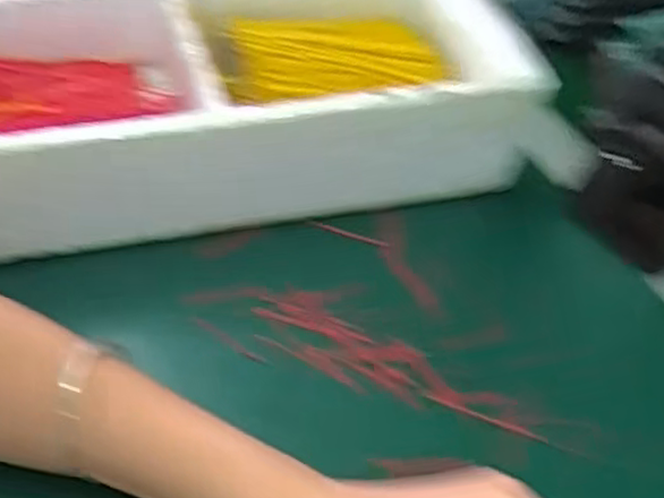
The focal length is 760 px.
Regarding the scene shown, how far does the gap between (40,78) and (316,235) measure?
0.200 meters

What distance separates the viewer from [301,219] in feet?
1.491

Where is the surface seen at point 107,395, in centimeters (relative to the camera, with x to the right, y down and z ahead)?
(-8.9, 5.8, 28.7)

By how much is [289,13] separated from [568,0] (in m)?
0.238

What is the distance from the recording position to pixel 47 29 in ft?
1.582

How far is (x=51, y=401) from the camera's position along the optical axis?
0.285m

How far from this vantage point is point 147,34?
1.595 ft

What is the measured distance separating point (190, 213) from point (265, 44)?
133 millimetres

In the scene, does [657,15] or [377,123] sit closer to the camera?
[377,123]

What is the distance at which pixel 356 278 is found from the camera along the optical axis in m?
0.422

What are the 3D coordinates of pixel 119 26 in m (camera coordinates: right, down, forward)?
(-0.137, -0.142, 0.480)

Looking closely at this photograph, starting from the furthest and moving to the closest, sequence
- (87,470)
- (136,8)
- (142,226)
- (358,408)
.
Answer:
(136,8), (142,226), (358,408), (87,470)

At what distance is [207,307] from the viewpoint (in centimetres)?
39.9

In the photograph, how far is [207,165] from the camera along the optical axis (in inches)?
15.63

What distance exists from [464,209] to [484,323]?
9.1 cm

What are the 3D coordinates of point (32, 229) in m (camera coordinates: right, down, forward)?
(-0.161, -0.011, 0.389)

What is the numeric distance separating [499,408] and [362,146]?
6.12 inches

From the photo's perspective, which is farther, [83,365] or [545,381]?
[545,381]

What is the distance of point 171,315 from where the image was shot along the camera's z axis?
0.391 metres

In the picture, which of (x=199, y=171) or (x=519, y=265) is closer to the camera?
(x=199, y=171)

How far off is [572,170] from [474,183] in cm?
7.2

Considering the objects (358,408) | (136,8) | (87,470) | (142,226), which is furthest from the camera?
(136,8)

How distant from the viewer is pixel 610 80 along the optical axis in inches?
19.53
